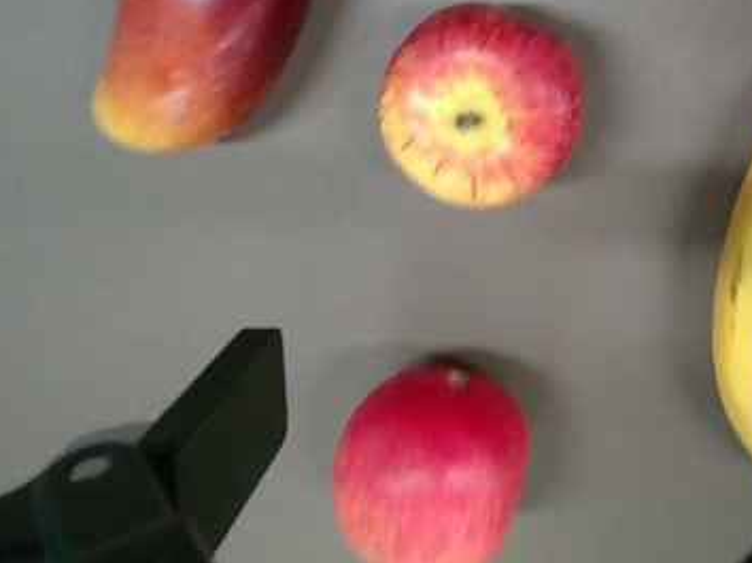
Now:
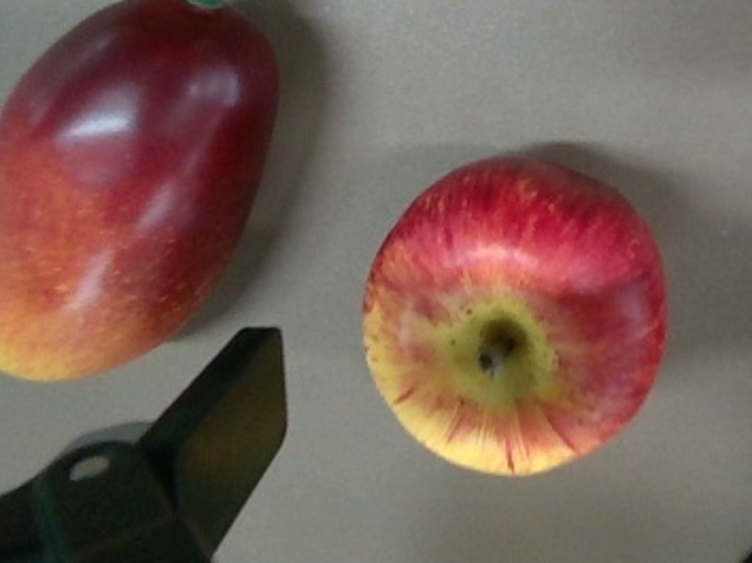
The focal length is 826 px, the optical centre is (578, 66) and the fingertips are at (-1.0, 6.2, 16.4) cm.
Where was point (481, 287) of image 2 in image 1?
[460, 74]
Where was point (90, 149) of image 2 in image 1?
out of view
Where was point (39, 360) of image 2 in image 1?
[151, 130]
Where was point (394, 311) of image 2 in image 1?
[401, 90]
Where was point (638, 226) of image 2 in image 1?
[565, 47]
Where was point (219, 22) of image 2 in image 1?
out of view
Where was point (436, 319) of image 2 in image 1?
[429, 95]
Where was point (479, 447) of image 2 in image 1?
[453, 179]
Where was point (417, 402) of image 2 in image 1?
[414, 149]
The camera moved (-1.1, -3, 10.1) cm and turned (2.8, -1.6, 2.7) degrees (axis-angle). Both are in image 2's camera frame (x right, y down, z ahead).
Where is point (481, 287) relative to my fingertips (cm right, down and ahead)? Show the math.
In image 1: (460, 74)
Lens distortion: small
With the camera's turn undone = (460, 74) rotated by (-2.8, 1.6, -2.7) degrees = (485, 119)
Shift in y = 119 - 287 = -168 px
Pixels from centre = 119 - 66 = 53 px
Depth = (focal length * move down - pixels from centre * move ahead) / shift = (826 * (-3) - 53 * 10.1) / (-168) = (-2478 - 535.3) / (-168) = -3013.3 / (-168) = 17.9 cm
Right of the camera = (x - centre x) * depth / focal length = (481 - 578) * 17.9 / 826 = -2.1 cm
Down from the camera = (y - centre y) * depth / focal length = (287 - 66) * 17.9 / 826 = 4.8 cm
From the fingertips = (right, down, depth) - fingertips = (-2.1, 4.8, 17.9) - (-1.0, 6.2, 16.4) = (-1.1, -1.4, 1.5) cm
If I closed now, would that point be between the fingertips? no
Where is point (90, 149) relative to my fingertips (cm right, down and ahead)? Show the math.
In image 1: out of view, so can't triangulate
Estimated depth ≈ 19.7 cm
Right of the camera ≈ -11.8 cm
Down from the camera ≈ 2.0 cm
From the fingertips = (right, down, depth) - fingertips = (-11.8, 2.0, 19.7) - (-1.0, 6.2, 16.4) = (-10.8, -4.2, 3.3) cm
If I closed now, would that point be between the fingertips? no
